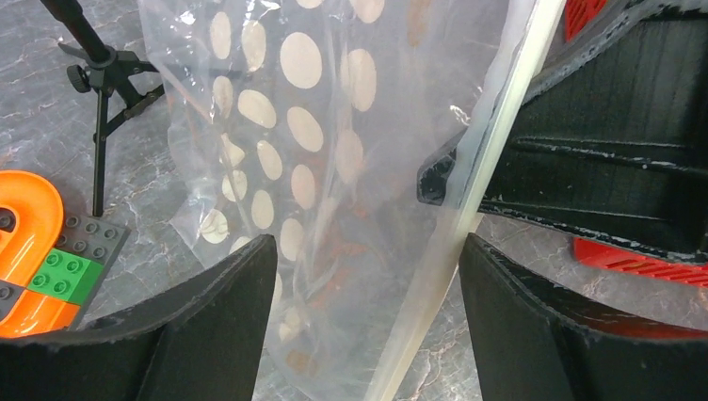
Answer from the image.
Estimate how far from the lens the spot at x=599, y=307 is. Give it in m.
The depth is 0.084 meters.
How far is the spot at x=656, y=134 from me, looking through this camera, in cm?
The depth is 10.1 centimeters.
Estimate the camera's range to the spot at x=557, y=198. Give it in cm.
Estimated at 11.8 centimeters.
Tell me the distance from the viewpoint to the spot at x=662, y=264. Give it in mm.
315 millimeters.
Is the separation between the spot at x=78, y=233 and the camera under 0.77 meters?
yes
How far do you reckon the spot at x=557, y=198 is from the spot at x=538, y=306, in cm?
Roughly 4.7 centimeters.
